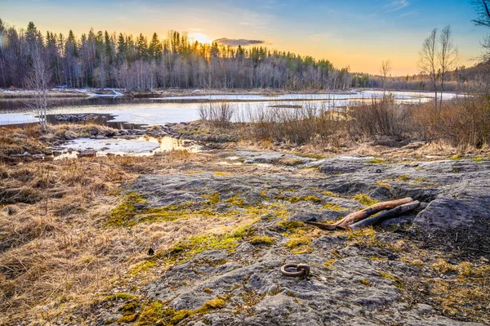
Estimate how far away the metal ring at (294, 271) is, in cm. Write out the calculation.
Opposite edges: (280, 270), (310, 270)
Actual size ≈ 27.5 cm
Size in the image = 310 - 280 = 30 px
Focal length ≈ 300 px
Depth = focal length * actual size / size in the image = 300 * 27.5 / 30 = 275.0 cm
